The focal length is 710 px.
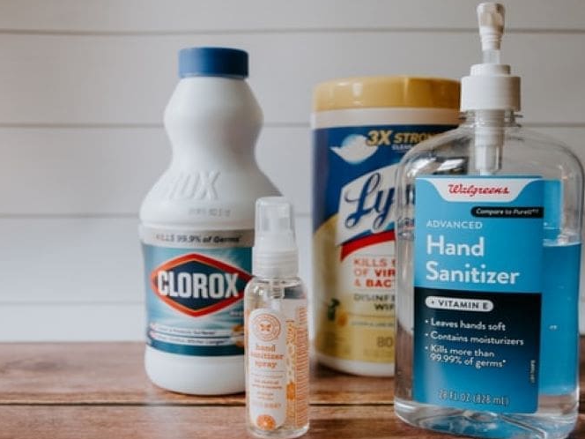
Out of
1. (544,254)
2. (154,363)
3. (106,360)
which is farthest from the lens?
(106,360)

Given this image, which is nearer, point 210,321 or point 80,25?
point 210,321

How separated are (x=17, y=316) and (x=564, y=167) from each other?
627 mm

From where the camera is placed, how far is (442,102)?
614mm

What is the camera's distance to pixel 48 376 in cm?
69

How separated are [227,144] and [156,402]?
0.23m

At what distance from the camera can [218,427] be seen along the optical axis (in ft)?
1.78

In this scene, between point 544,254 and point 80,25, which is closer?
point 544,254

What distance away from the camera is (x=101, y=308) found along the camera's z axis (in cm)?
84

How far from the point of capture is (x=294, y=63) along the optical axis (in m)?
0.79

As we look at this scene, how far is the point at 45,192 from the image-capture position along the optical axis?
2.68 feet

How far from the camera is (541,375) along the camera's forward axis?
516mm

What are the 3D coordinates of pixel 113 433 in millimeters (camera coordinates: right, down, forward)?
(-135, 162, 542)

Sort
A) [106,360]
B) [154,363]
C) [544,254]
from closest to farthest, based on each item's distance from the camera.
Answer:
1. [544,254]
2. [154,363]
3. [106,360]

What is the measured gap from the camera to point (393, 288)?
64cm

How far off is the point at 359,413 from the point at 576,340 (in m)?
0.18

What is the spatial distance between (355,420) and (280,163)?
1.12ft

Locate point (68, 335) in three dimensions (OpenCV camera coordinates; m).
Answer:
(-0.26, 0.13, 0.83)

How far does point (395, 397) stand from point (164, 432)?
183 millimetres

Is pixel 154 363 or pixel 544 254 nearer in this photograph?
pixel 544 254

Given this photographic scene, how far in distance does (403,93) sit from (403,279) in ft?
0.53

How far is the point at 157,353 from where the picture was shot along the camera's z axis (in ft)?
2.03

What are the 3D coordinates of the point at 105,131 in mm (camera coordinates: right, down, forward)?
(-209, -98, 806)
